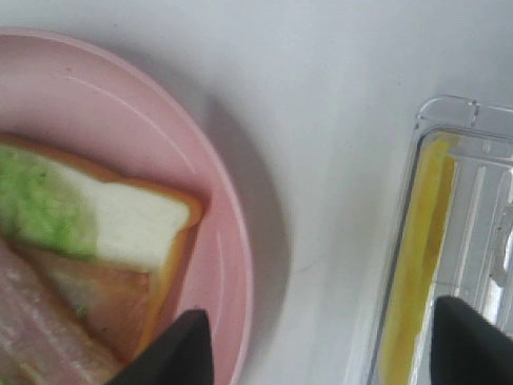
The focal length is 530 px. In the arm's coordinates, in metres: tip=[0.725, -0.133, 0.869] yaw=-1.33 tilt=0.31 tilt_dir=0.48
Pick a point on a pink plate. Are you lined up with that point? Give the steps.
Pink plate: at (48, 87)
Spot straight below the gripper: (326, 256)
Gap right in the picture ≈ -0.120 m
Gap up in the picture ≈ 0.073 m
Picture right, in the arm's axes = (cos(yaw), sin(yaw)) = (cos(-1.33), sin(-1.33)) = (0.238, -0.971)
Picture up, in the arm's axes = (-sin(yaw), cos(yaw)) = (0.971, 0.238)
Move = gap right * picture right + gap up * picture up = -0.120 * (0.238, -0.971) + 0.073 * (0.971, 0.238) = (0.042, 0.134) m
New position = tip + move = (0.725, -0.133) + (0.042, 0.134) = (0.767, 0.001) m
Distance to move = sqrt(0.042^2 + 0.134^2) = 0.140 m
Lined up (within 0.02 m)? 0.140 >= 0.02, so no
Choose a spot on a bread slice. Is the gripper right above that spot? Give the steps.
Bread slice: at (51, 199)
Spot straight below the gripper: (326, 256)
Gap right in the picture ≈ -0.109 m
Gap up in the picture ≈ 0.026 m
Picture right, in the arm's axes = (cos(yaw), sin(yaw)) = (cos(-1.33), sin(-1.33)) = (0.238, -0.971)
Picture up, in the arm's axes = (-sin(yaw), cos(yaw)) = (0.971, 0.238)
Move = gap right * picture right + gap up * picture up = -0.109 * (0.238, -0.971) + 0.026 * (0.971, 0.238) = (-0.001, 0.112) m
New position = tip + move = (0.725, -0.133) + (-0.001, 0.112) = (0.724, -0.021) m
Distance to move = sqrt((-0.001)^2 + 0.112^2) = 0.112 m
Lined up (within 0.02 m)? 0.112 >= 0.02, so no
